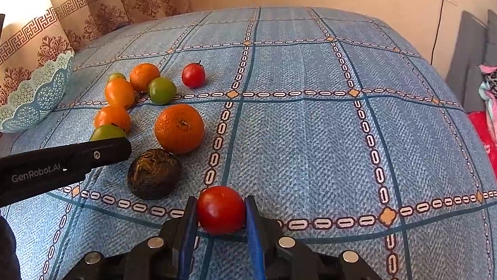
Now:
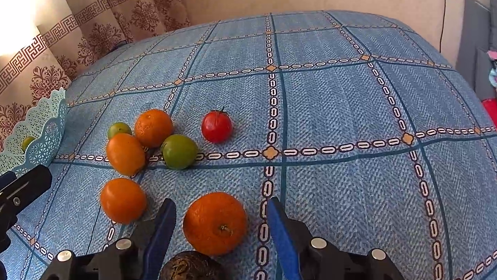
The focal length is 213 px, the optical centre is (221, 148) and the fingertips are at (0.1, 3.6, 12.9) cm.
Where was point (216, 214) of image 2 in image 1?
[179, 113]
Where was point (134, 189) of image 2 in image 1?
[122, 111]
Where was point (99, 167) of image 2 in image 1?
[96, 109]
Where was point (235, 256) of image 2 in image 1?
[192, 159]
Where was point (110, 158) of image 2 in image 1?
[107, 96]
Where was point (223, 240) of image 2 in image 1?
[182, 133]
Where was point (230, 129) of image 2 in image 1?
[203, 78]
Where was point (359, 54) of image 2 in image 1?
[325, 36]
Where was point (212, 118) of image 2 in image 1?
[190, 68]
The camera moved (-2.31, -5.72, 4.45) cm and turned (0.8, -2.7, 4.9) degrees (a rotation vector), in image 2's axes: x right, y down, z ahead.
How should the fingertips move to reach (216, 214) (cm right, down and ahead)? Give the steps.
Same point in image 1: (179, 113)
Lens distortion: small
With the camera's turn undone = (179, 113) rotated by (-0.8, 2.7, -4.9) degrees = (187, 120)
Shift in y = 120 - 214 = -94 px
Pixels from centre = 120 - 148 = -28 px
Depth = (focal length * move down - pixels from centre * move ahead) / shift = (213 * (-5.72) - (-28) * 4.45) / (-94) = (-1218.36 - (-124.6)) / (-94) = -1093.76 / (-94) = 11.6 cm
Right of the camera: about -0.3 cm
Down from the camera: about 3.8 cm
Offset = (right, down, depth) - fingertips = (-0.3, 3.8, 11.6) - (0.1, 3.6, 12.9) = (-0.4, 0.2, -1.3) cm
Would the fingertips close on that exact spot? yes
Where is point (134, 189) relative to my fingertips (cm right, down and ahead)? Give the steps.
Same point in image 1: (122, 111)
Lens distortion: too large to triangulate
Estimated depth: about 15.3 cm
Right of the camera: about -6.7 cm
Down from the camera: about 3.1 cm
Offset = (right, down, depth) - fingertips = (-6.7, 3.1, 15.3) - (0.1, 3.6, 12.9) = (-6.8, -0.5, 2.4) cm
Would the fingertips close on that exact spot? no
